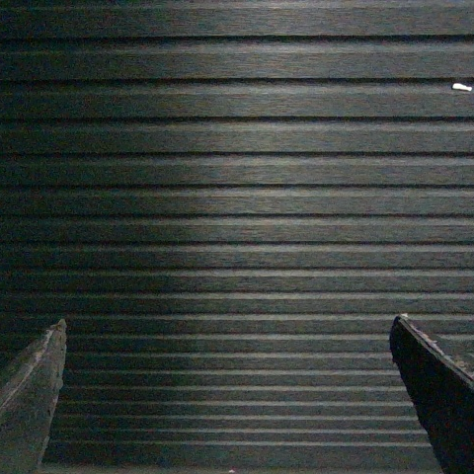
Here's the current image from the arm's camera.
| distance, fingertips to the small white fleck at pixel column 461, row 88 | 9.8 inches |
